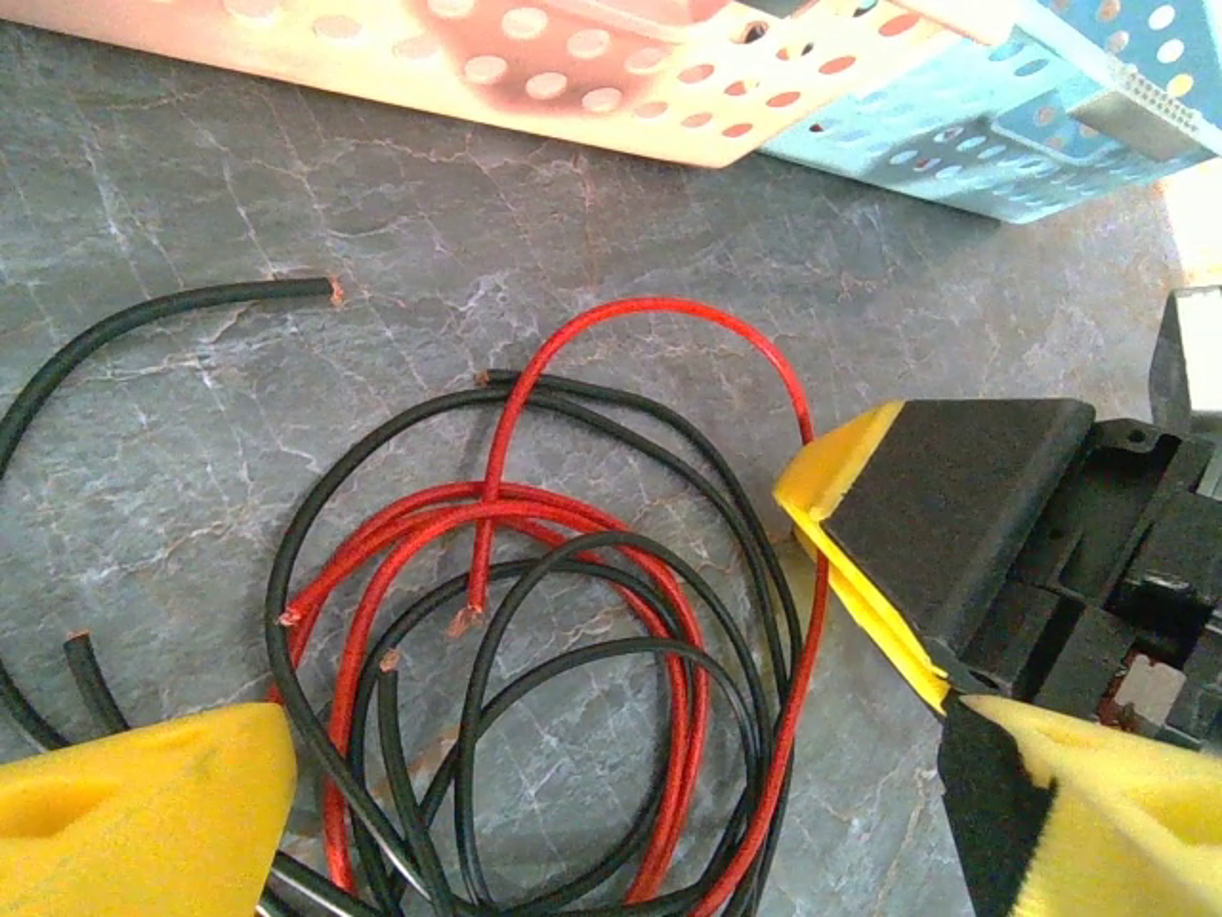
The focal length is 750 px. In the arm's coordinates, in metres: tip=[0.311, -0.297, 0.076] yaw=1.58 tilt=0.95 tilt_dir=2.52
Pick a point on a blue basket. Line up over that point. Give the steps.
Blue basket: pixel (1096, 100)
Where the gripper would land: (407, 714)
Gap right in the picture ≈ 0.150 m
Gap up in the picture ≈ 0.156 m
Picture right, in the arm's axes = (cos(yaw), sin(yaw)) = (cos(1.58), sin(1.58)) = (-0.009, 1.000)
Picture up, in the arm's axes = (-sin(yaw), cos(yaw)) = (-1.000, -0.009)
Move = gap right * picture right + gap up * picture up = 0.150 * (-0.009, 1.000) + 0.156 * (-1.000, -0.009) = (-0.157, 0.149) m
New position = tip + move = (0.311, -0.297) + (-0.157, 0.149) = (0.154, -0.148) m
Distance to move = sqrt((-0.157)^2 + 0.149^2) = 0.216 m
Lined up before the move (within 0.02 m)? 0.216 >= 0.02, so no
